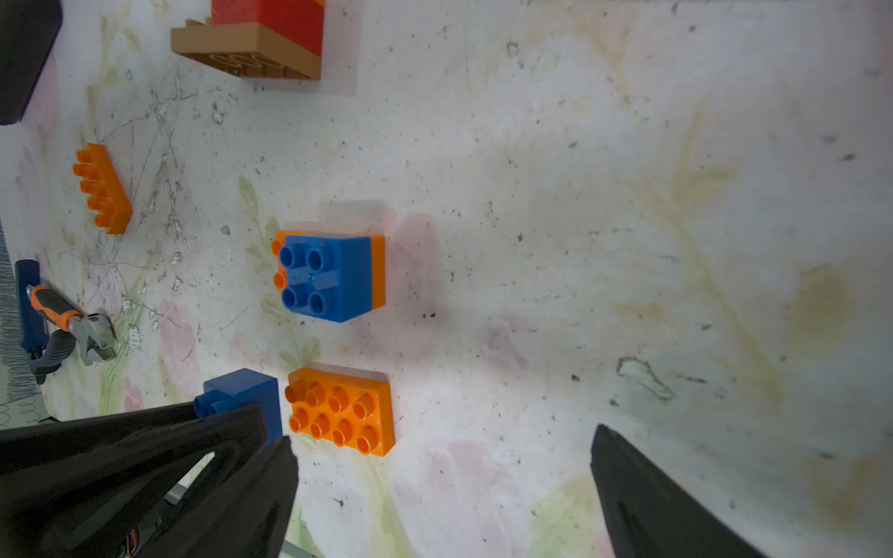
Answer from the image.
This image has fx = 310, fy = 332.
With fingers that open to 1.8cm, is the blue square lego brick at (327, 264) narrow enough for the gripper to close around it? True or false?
False.
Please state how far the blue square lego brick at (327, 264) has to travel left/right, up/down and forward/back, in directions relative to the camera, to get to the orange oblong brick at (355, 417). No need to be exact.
Right 0cm, down 7cm, forward 3cm.
